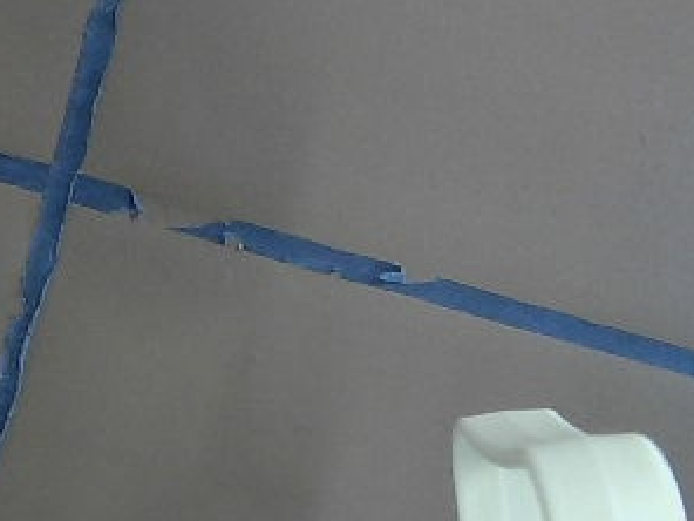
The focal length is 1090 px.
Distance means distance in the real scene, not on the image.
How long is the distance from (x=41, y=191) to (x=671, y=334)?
0.798 feet

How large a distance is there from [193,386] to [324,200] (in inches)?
3.15

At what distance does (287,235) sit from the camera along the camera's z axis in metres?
0.38

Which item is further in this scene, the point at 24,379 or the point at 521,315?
the point at 521,315

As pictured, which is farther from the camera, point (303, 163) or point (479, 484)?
point (303, 163)

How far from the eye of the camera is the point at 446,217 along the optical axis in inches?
15.74

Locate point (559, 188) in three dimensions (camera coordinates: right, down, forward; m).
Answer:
(0.078, -0.026, 0.411)

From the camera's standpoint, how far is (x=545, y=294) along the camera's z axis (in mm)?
413

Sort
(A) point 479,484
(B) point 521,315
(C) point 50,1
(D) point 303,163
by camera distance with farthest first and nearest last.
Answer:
1. (B) point 521,315
2. (D) point 303,163
3. (C) point 50,1
4. (A) point 479,484

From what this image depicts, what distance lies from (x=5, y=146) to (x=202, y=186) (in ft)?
0.22

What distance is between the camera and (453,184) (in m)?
0.40

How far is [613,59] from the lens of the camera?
0.41 meters

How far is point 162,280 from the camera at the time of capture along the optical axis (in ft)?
1.23

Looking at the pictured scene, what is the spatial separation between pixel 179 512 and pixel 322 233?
0.367 ft

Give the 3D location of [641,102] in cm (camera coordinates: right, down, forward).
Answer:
(10.9, -5.8, 41.7)

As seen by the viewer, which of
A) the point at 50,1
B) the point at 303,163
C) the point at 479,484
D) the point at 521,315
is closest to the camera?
the point at 479,484

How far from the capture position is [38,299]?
363 mm

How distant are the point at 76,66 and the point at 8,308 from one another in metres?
0.08

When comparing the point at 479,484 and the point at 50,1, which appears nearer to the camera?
the point at 479,484

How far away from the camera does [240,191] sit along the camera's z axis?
1.241 feet

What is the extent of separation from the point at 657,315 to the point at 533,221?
0.07 m

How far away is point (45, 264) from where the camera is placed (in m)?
0.36

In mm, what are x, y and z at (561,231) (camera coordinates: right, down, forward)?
(80, -11, 413)
